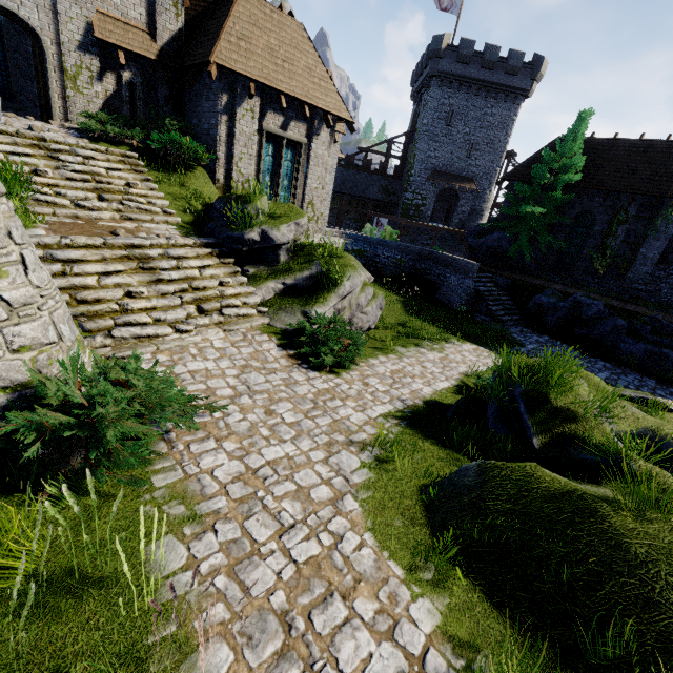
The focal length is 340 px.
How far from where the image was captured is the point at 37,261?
429cm

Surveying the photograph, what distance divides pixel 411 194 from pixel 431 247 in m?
6.69

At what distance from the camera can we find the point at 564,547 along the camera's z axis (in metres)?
3.89

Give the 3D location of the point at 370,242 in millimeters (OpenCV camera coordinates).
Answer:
(2125, -5852, 20922)

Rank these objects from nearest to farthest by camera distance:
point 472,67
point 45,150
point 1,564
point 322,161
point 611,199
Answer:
point 1,564
point 45,150
point 322,161
point 611,199
point 472,67

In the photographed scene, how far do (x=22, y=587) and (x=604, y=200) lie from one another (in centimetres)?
2818

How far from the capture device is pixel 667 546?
3664 mm

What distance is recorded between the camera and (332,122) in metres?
16.0

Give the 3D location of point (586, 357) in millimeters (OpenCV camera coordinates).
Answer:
(11324, 930, 15258)

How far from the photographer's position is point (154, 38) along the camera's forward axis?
12625 mm

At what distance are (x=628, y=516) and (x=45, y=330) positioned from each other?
293 inches

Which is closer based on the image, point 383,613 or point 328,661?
point 328,661

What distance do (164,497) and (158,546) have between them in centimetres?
62

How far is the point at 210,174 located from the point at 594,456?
48.8ft

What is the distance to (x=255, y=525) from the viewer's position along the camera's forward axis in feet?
13.1

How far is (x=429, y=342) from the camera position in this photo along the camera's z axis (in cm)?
1266

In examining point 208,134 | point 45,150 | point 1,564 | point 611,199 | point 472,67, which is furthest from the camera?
point 472,67

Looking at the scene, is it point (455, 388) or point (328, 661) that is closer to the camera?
point (328, 661)

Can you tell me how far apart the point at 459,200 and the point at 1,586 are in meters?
43.8

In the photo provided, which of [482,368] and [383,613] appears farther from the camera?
[482,368]

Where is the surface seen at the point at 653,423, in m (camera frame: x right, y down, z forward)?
(8.16, 2.23, 8.66)

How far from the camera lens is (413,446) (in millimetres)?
6211

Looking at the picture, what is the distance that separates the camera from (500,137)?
36500 millimetres
